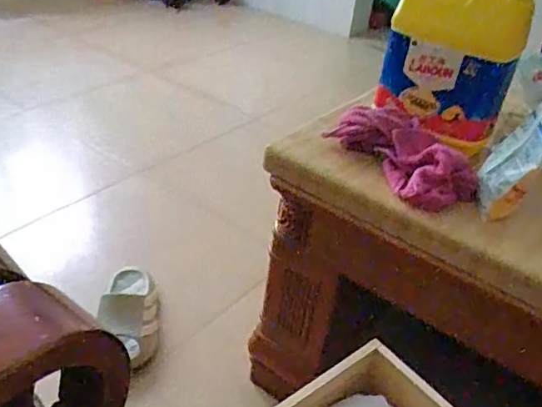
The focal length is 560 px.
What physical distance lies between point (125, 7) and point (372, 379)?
2.166m

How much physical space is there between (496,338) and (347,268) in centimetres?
26.3

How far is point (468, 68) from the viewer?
883mm

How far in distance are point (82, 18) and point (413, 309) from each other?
2.039 m

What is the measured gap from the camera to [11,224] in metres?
2.217

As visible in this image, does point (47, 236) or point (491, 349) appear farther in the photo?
point (47, 236)

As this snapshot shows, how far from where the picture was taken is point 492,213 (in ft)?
2.652

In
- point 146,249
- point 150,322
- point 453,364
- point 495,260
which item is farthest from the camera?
point 146,249

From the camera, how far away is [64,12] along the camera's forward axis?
240.4 cm

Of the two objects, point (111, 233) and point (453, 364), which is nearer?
point (453, 364)

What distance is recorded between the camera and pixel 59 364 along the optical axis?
570 millimetres

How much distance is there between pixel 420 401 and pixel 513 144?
45.4 cm

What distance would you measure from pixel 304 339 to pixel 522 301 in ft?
1.458

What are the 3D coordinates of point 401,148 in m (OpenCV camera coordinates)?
(0.203, -0.085, 0.869)

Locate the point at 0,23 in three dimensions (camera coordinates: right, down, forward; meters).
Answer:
(-1.202, -0.797, 2.488)

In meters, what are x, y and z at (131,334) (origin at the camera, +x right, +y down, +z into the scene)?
(-0.323, 0.301, 1.295)

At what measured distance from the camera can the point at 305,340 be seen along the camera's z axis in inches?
42.62

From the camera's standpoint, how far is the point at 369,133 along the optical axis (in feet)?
3.002

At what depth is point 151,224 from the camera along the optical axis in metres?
1.873

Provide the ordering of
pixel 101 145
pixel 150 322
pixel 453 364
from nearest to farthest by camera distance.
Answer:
pixel 453 364, pixel 150 322, pixel 101 145

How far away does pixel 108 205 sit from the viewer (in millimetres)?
1880

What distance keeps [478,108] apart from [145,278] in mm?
982

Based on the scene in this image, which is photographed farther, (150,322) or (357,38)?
(357,38)
